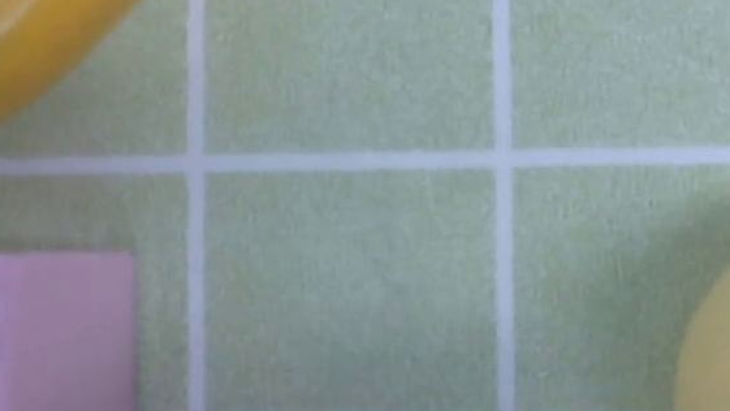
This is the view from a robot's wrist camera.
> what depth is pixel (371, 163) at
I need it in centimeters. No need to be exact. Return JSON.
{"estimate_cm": 18}
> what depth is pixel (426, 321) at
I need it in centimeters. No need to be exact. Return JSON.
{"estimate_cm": 18}
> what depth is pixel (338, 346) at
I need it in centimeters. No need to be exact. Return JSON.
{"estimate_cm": 18}
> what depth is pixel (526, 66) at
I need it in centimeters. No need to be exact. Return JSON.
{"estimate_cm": 18}
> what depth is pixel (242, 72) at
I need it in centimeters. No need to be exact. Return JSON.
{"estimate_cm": 19}
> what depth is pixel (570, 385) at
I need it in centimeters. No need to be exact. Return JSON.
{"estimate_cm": 17}
